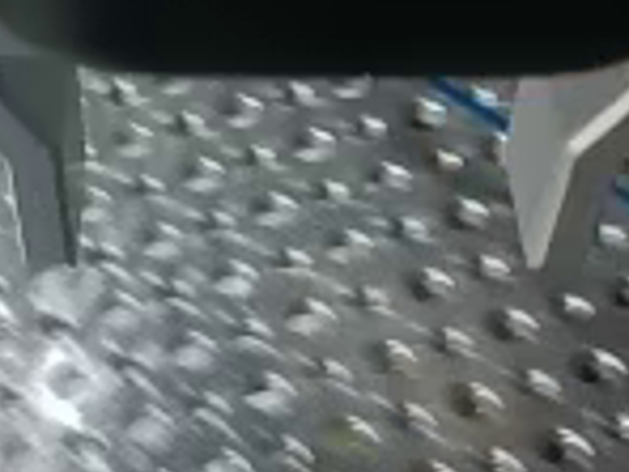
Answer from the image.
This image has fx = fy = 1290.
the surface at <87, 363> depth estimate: 295 mm.
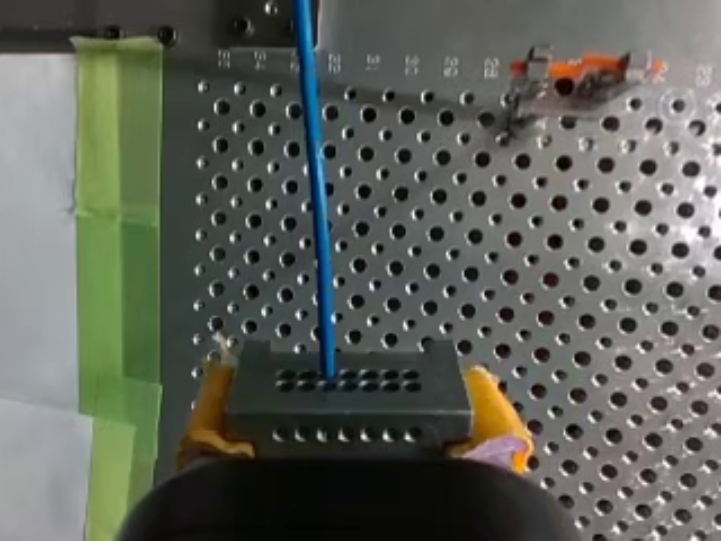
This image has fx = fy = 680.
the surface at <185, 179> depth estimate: 376 mm.
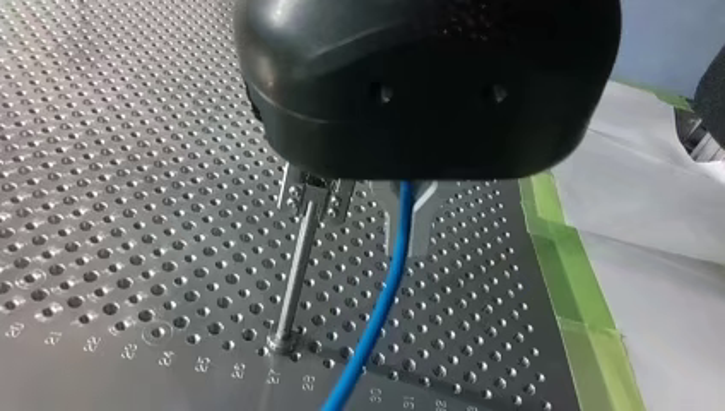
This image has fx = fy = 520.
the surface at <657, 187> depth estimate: 618 mm.
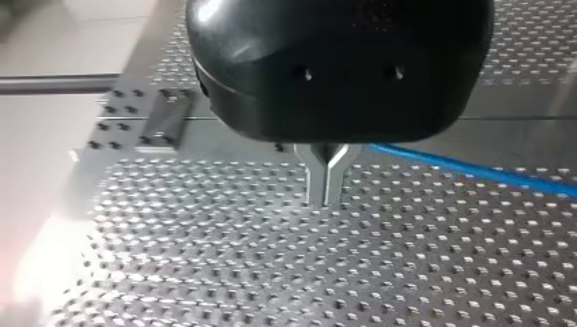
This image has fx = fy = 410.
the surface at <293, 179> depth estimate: 449 mm.
